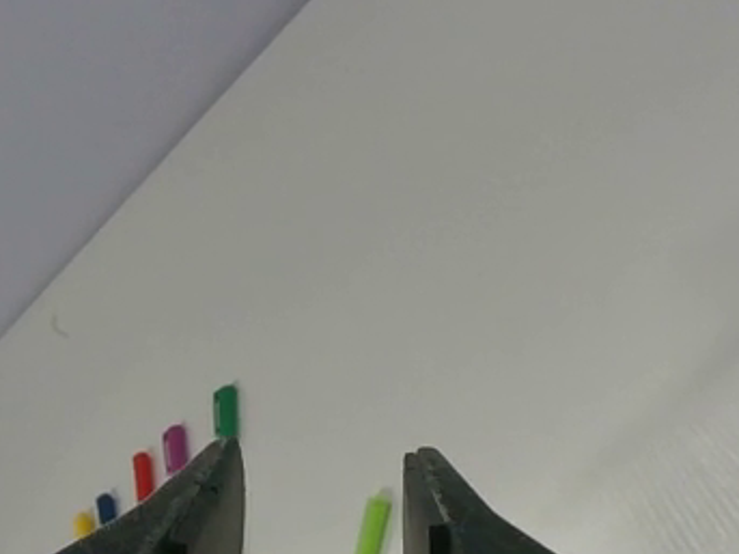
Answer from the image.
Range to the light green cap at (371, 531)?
The depth is 45.1 cm.
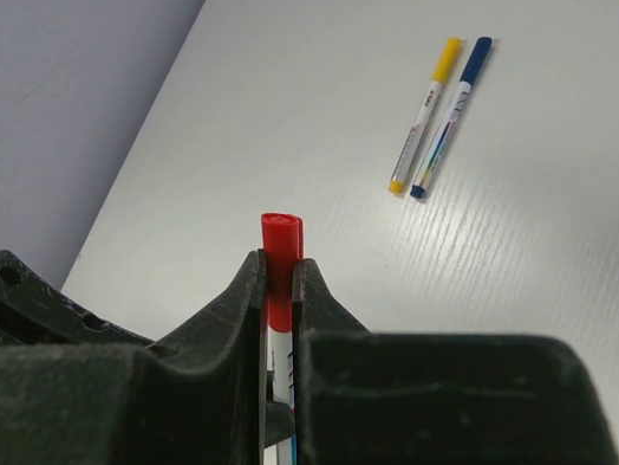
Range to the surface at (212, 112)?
The depth is 58.1 cm.
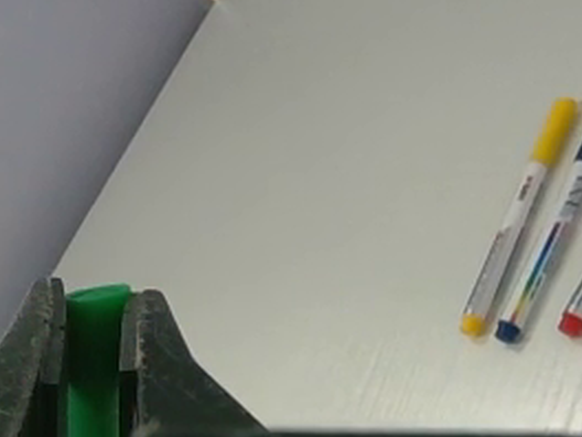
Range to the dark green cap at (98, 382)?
The depth is 13.4 cm.
